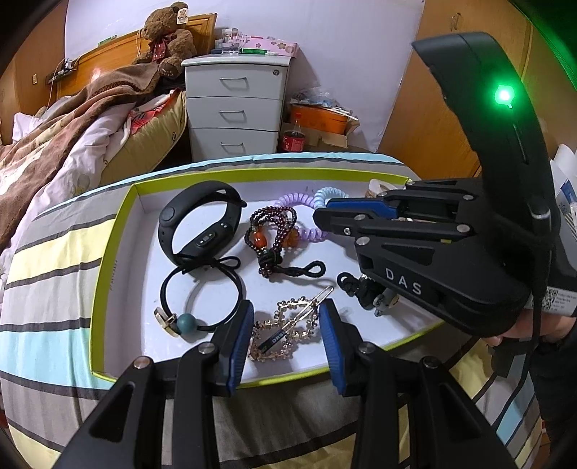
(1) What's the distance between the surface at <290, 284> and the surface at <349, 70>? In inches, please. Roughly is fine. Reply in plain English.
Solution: A straight line from the surface at <290, 284> to the surface at <349, 70> would be 50 inches long.
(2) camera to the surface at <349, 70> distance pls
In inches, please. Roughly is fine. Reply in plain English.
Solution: Along the camera's viewing axis, the surface at <349, 70> is 35 inches out.
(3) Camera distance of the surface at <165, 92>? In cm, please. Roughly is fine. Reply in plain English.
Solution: Looking through the camera, the surface at <165, 92> is about 66 centimeters away.
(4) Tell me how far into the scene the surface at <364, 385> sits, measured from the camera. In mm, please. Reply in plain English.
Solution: Measured from the camera, the surface at <364, 385> is 64 millimeters away.
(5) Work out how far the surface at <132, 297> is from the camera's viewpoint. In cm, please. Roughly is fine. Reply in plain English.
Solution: The z-distance from the camera to the surface at <132, 297> is 12 centimeters.
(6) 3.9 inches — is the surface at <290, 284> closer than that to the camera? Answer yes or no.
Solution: No
